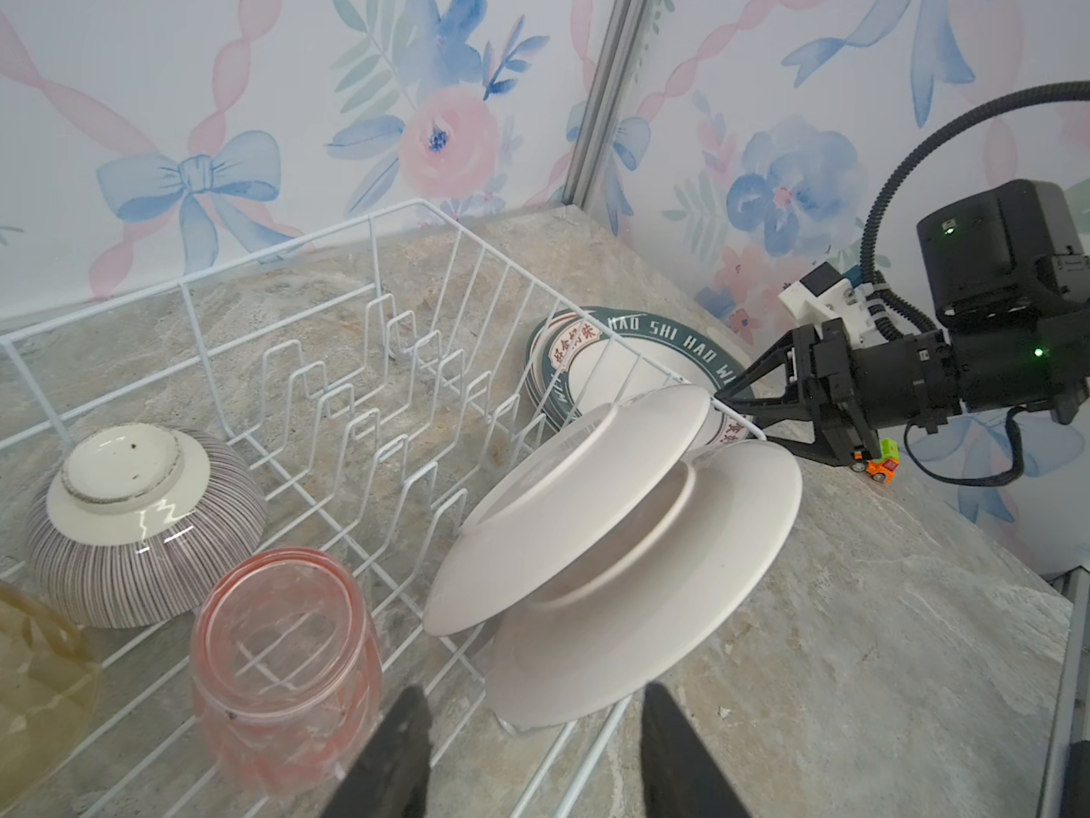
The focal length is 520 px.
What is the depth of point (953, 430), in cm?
56.3
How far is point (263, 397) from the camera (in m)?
0.403
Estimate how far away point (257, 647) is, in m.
0.200
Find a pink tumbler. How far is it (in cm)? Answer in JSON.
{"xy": [286, 664], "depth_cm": 19.8}
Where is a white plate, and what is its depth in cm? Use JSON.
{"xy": [662, 580], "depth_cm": 21.3}
